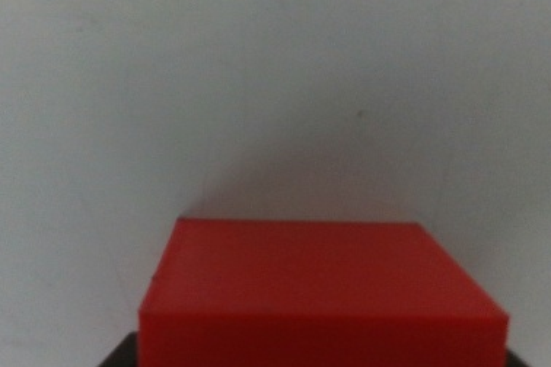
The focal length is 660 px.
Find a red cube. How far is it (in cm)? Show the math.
Pixel: (321, 329)
Edges: (139, 348), (505, 348)
Size in the image = 505 - 139 = 366 px
Physical size ≈ 5.2 cm
Depth = focal length · physical size / size in the image = 660 · 5.2 / 366 = 9.4 cm
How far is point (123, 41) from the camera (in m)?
0.126
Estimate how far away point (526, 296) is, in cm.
14.3
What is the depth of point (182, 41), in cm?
12.6
